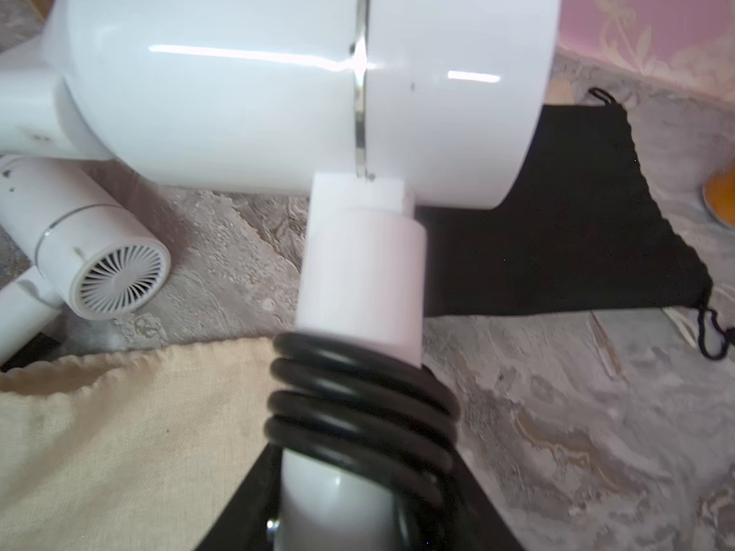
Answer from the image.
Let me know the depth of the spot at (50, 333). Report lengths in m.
0.241 meters
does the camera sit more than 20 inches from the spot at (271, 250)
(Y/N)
N
